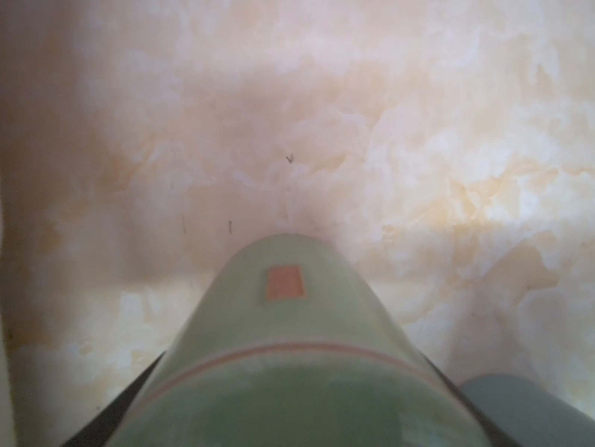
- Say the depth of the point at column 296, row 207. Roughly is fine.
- ~141 mm
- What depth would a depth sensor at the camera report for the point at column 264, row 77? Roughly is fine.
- ~141 mm
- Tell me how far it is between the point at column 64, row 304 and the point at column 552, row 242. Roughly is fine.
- ~276 mm
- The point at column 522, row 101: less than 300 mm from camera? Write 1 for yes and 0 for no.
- 1
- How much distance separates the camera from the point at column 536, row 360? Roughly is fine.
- ~148 mm
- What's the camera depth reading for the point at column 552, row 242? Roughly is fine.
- ~149 mm
